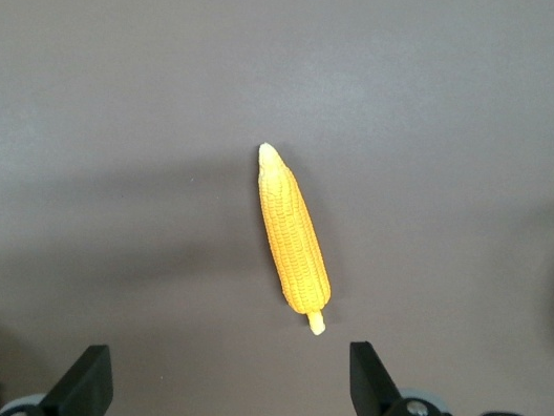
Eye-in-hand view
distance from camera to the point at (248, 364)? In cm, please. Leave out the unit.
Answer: 47.9
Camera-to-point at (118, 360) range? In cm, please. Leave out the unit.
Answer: 47.7
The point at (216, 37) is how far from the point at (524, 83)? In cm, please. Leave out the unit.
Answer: 31.9
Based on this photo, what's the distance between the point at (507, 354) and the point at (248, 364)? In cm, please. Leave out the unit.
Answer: 30.0
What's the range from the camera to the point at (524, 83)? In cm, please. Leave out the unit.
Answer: 42.2
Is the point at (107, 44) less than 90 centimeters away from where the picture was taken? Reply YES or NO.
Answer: YES
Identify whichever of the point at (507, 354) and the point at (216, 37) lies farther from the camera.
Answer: point at (507, 354)
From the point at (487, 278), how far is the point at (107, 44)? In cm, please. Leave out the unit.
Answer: 48.3
